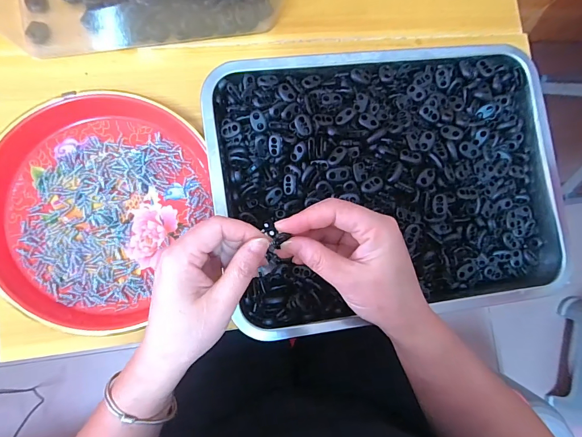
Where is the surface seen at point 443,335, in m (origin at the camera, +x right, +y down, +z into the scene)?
(0.115, 0.089, 0.265)

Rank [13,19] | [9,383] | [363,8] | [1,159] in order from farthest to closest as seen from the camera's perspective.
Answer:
[9,383] → [363,8] → [13,19] → [1,159]

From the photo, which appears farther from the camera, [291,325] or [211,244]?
[291,325]

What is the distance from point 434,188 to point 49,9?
0.44 metres

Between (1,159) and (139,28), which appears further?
(139,28)

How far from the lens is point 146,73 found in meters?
0.38

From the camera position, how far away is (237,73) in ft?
1.15

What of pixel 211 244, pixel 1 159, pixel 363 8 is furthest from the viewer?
pixel 363 8

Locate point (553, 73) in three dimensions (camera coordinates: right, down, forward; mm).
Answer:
(894, -490, 1269)

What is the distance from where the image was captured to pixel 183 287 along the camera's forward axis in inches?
8.82

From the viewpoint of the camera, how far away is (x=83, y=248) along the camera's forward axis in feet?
1.09

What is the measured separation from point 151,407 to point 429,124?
1.135 ft

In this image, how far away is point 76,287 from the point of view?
0.33 metres

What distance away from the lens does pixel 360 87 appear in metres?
0.37

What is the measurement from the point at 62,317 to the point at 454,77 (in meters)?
0.46

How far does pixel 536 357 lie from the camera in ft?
3.55

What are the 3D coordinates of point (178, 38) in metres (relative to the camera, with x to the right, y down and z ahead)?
(-0.122, -0.193, 0.390)

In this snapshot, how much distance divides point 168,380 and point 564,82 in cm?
154.2

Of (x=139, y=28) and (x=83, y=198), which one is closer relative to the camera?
(x=83, y=198)

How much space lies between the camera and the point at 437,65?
0.39 meters

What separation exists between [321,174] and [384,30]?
0.22m

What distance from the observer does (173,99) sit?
0.38 metres

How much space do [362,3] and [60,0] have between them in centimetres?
33.9
